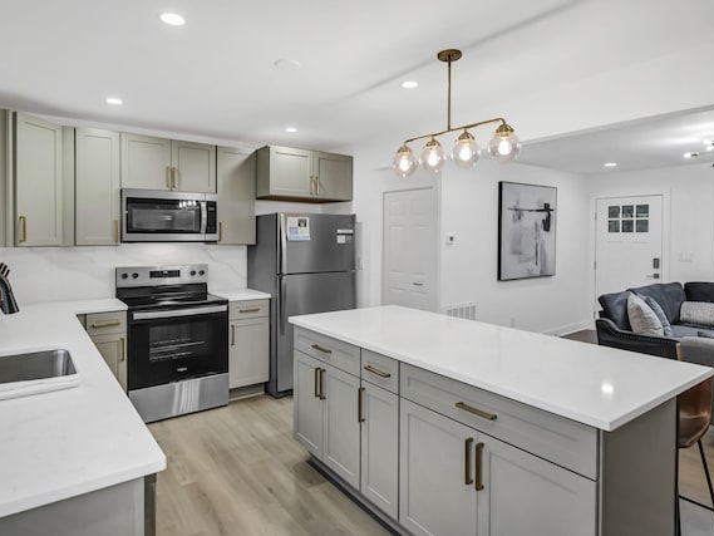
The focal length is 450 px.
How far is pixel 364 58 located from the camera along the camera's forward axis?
2.51 meters

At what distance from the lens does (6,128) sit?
3123mm

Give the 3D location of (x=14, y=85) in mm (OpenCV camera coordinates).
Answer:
(-2207, -1172, 2937)

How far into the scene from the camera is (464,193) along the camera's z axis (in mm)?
5093

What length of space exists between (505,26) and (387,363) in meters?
1.67

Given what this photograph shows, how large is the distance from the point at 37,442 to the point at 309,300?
3159mm

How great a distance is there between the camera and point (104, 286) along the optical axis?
3880 millimetres

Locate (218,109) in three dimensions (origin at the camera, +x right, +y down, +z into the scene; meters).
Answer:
(-1.05, -1.21, 3.47)

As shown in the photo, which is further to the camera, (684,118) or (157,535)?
(684,118)

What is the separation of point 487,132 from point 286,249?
1.96m

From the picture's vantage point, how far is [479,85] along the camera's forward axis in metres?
2.95

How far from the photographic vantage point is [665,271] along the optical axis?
6.14 meters

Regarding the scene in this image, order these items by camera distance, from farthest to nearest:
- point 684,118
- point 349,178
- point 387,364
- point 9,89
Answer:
point 349,178
point 684,118
point 9,89
point 387,364

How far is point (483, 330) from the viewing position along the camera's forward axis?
98.8 inches

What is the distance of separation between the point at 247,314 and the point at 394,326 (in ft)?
6.18

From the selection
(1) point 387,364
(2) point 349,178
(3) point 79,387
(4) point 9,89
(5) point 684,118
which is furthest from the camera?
(2) point 349,178

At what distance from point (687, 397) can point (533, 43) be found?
184 cm

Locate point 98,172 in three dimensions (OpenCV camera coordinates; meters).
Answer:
(-2.02, -0.74, 3.55)

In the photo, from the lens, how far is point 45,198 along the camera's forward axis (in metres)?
3.32

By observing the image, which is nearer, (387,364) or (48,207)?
(387,364)

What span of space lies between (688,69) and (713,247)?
176 inches

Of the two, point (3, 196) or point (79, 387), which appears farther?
point (3, 196)

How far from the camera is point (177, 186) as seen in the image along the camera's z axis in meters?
3.91
